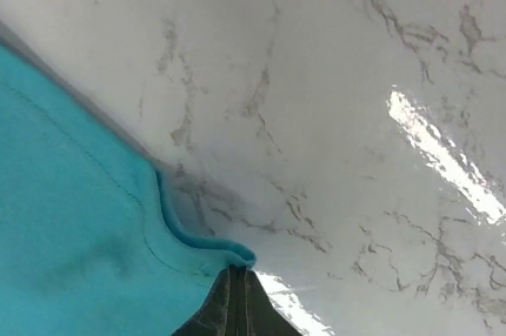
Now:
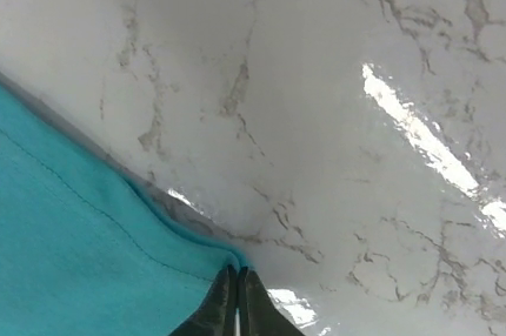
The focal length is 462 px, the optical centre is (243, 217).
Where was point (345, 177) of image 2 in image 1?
[352, 174]
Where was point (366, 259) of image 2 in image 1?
[370, 250]
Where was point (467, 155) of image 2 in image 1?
[463, 157]
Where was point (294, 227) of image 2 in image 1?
[305, 218]
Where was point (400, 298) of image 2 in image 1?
[401, 289]
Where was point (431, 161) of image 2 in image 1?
[430, 161]
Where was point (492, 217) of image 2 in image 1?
[486, 215]
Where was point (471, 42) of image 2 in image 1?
[465, 56]
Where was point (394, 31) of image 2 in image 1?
[397, 45]
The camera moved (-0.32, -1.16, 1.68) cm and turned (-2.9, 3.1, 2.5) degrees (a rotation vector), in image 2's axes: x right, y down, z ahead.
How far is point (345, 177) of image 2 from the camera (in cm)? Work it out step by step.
Same point in image 1: (352, 174)
Lens distortion: small
With the camera's turn undone = (352, 174) rotated by (2.9, -3.1, -2.5) degrees = (324, 147)
Disparity in y = 147 - 177 = -30 px
Pixels from centre = 147 - 217 = -70 px
Depth = (focal length * move down - pixels from centre * move ahead) / disparity = (462 * (-1.16) - (-70) * 1.68) / (-30) = (-535.92 - (-117.6)) / (-30) = -418.32 / (-30) = 13.9 cm
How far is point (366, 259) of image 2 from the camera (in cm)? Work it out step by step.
Same point in image 1: (370, 250)
Lens distortion: small
With the camera's turn undone = (370, 250) rotated by (2.9, -3.1, -2.5) degrees = (344, 221)
Disparity in y = 221 - 259 = -38 px
Pixels from centre = 221 - 217 = 4 px
Depth = (focal length * move down - pixels from centre * move ahead) / disparity = (462 * (-1.16) - 4 * 1.68) / (-38) = (-535.92 - 6.72) / (-38) = -542.64 / (-38) = 14.3 cm
